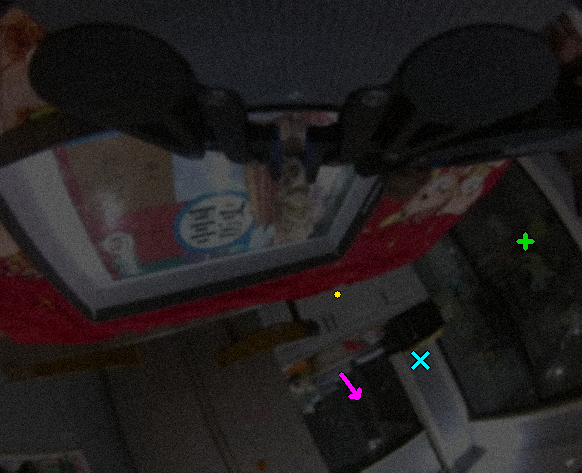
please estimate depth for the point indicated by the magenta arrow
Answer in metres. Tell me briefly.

Around 1.95 metres.

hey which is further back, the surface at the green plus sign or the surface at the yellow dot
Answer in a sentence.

The surface at the yellow dot is further away.

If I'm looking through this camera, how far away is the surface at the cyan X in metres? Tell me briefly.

2.10 metres, roughly.

